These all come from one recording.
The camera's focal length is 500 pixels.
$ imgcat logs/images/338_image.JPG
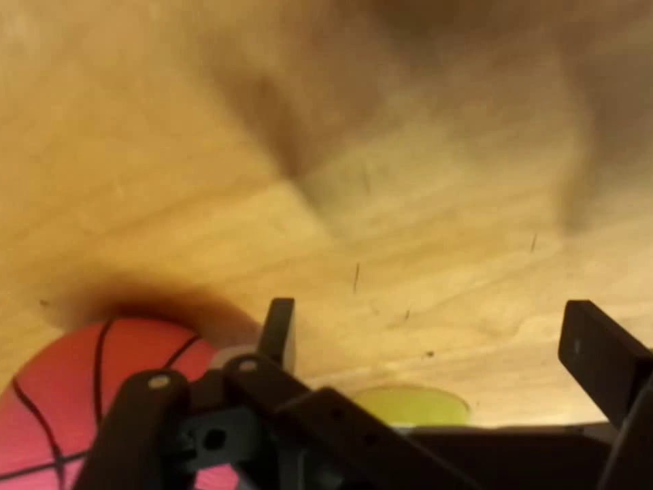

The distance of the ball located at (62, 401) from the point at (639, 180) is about 235 mm.
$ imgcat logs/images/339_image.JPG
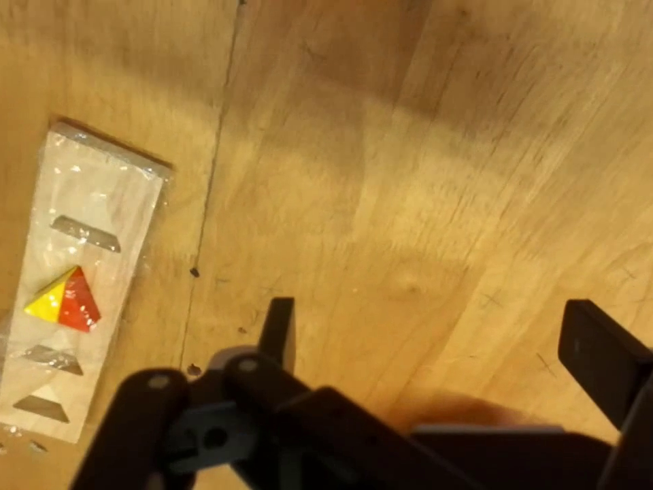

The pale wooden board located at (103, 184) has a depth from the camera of 237 mm.
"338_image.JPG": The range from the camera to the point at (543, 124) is 145 mm.
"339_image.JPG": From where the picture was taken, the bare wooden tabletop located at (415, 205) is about 251 mm away.
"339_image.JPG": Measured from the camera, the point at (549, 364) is 303 mm away.
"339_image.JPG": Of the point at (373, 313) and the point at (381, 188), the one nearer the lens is the point at (381, 188).
